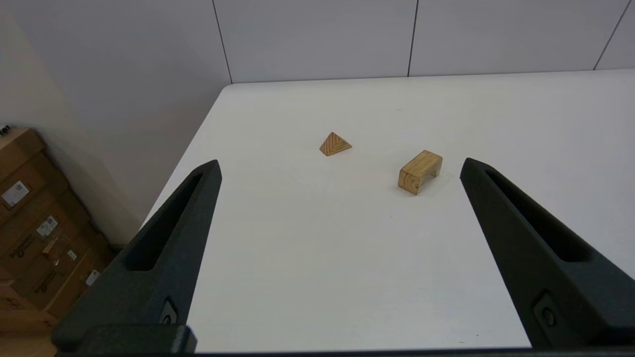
How far from the camera would you say the arched block at pixel column 419, row 171 is? Roughly is fine.
41 cm
Who is nearer to the camera, pixel column 77, row 206 or the small triangular block at pixel column 335, row 145?
the small triangular block at pixel column 335, row 145
Next, the distance between the small triangular block at pixel column 335, row 145 and the arched block at pixel column 419, row 171. Roughly is fine.
15 cm
Pixel column 501, row 217 is how far from the camera? Roughly is fine.
10 cm
Which is the more faraway one, pixel column 222, row 300 or pixel column 575, row 310?
pixel column 222, row 300
